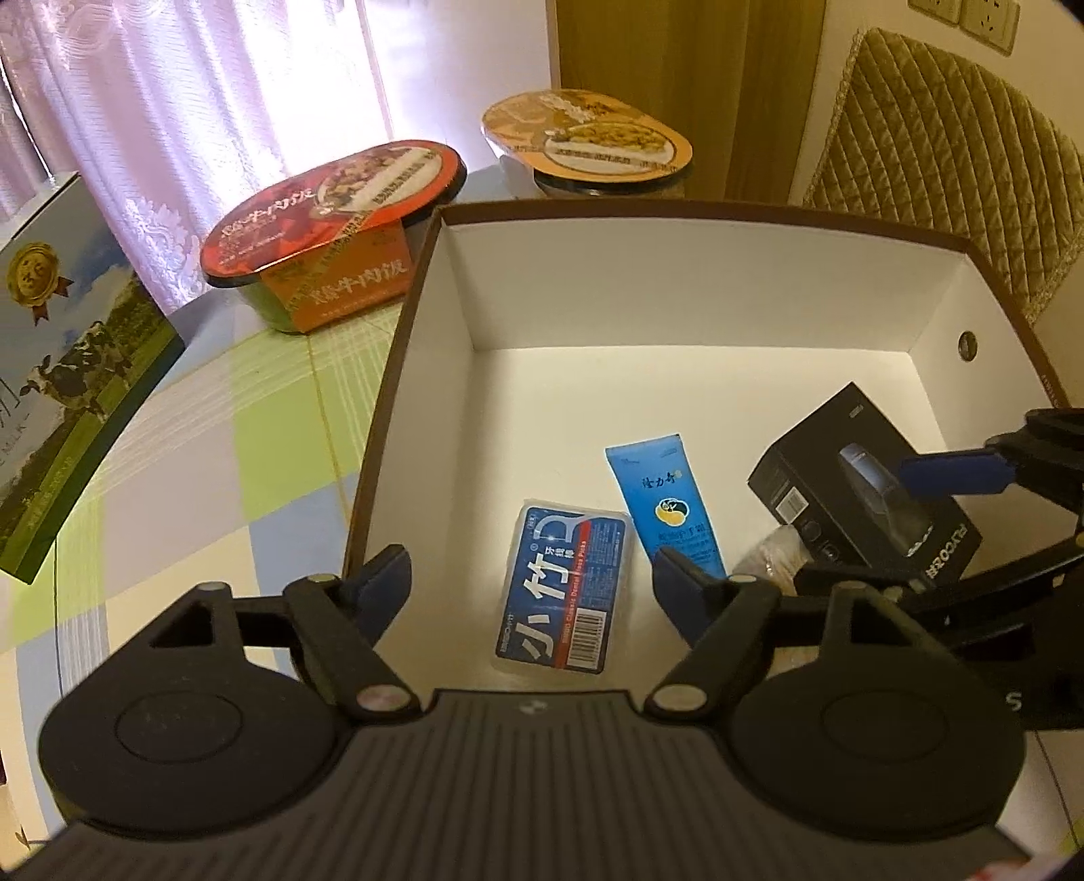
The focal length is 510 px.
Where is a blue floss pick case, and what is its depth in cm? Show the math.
Pixel: (566, 595)
Endpoints: (506, 576), (618, 597)
Span in pixels = sqrt((618 - 506)^2 + (597 - 576)^2) = 114 px
Real span: about 5.2 cm
Depth = focal length * real span / span in pixels = 510 * 5.2 / 114 = 23.3 cm
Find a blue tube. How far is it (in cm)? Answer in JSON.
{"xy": [666, 502], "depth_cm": 26.2}
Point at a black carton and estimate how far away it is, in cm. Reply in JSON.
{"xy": [862, 488], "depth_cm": 21.7}
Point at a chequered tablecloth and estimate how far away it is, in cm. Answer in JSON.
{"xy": [204, 442], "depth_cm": 32.1}
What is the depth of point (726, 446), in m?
0.286
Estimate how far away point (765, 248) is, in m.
0.251
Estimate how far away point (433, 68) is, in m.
0.860
